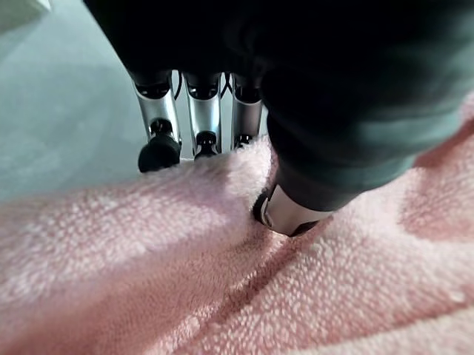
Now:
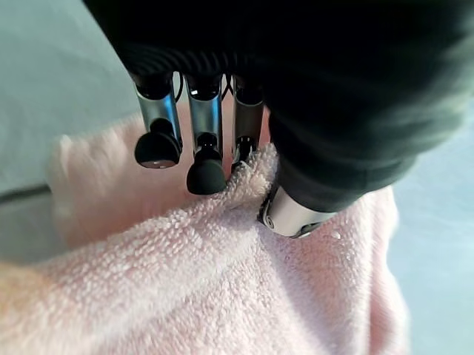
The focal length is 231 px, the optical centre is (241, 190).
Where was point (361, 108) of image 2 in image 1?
on the gripper
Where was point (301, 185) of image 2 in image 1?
on the gripper
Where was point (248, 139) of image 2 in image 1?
moved
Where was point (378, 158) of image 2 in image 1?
on the gripper
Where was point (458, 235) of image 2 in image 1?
out of view
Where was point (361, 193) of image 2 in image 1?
on the gripper
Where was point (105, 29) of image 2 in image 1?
on the gripper
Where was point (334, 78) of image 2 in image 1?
on the gripper
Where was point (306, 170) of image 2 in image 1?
on the gripper
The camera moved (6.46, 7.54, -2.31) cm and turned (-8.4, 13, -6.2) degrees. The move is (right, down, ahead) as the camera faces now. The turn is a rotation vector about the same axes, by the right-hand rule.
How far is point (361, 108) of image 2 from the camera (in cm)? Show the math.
Same point in image 1: it moves with the camera, so can't triangulate
Depth by eye ≈ 4.9 cm
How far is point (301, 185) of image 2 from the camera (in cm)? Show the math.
Same point in image 1: it moves with the camera, so can't triangulate
Depth by eye ≈ 8.7 cm
